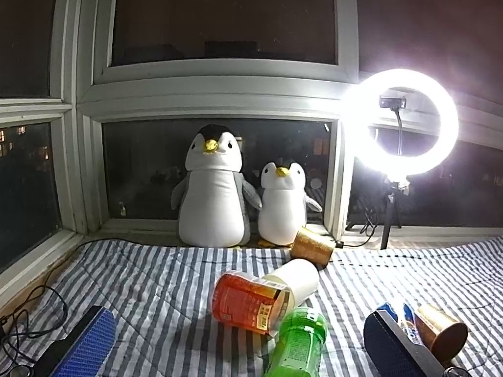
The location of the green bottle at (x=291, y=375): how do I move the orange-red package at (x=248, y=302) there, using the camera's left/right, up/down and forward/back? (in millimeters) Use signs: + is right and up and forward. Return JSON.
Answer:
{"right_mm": 48, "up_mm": -62, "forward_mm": -104}
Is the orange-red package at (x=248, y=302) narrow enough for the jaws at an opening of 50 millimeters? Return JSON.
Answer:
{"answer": false}
